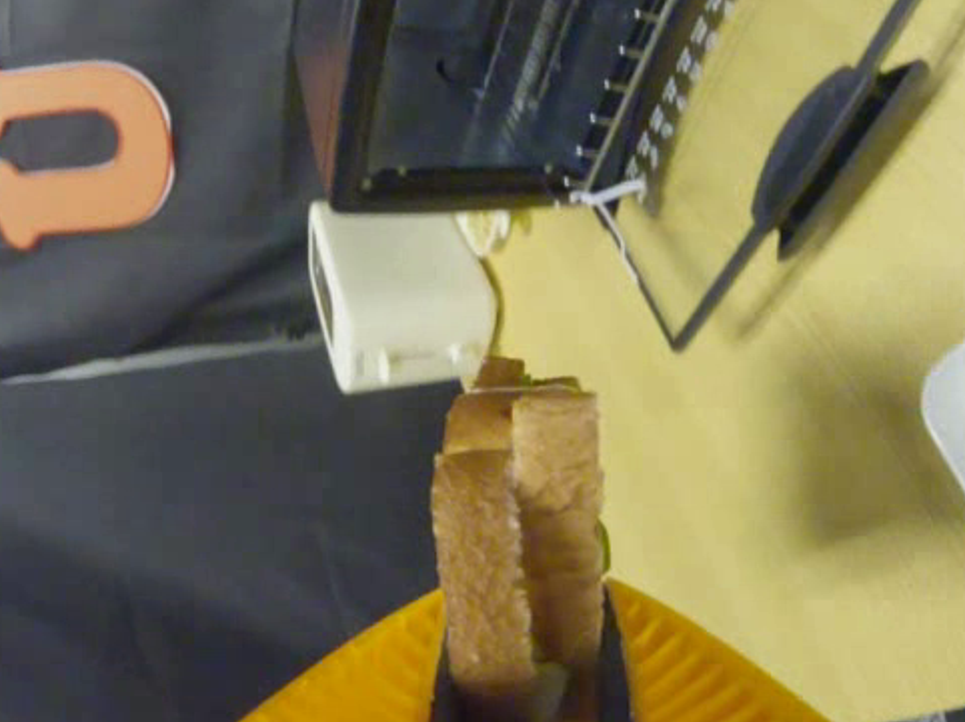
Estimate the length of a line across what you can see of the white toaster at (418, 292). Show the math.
Physical span ≈ 15.6 cm
Endpoints: (317, 299), (493, 287)
Span in the image = √((493 - 317)² + (299 - 287)²) = 176 px
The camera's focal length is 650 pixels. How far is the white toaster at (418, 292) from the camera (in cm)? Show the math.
Distance from the camera = focal length × physical span / span in the image = 650 × 15.6 / 176 = 57.6 cm
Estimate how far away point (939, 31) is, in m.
0.182
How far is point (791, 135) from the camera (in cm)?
24.4
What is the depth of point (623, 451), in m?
0.436
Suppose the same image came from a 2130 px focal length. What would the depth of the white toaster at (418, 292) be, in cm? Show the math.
Distance from the camera = focal length × physical span / span in the image = 2130 × 15.6 / 176 = 188.8 cm
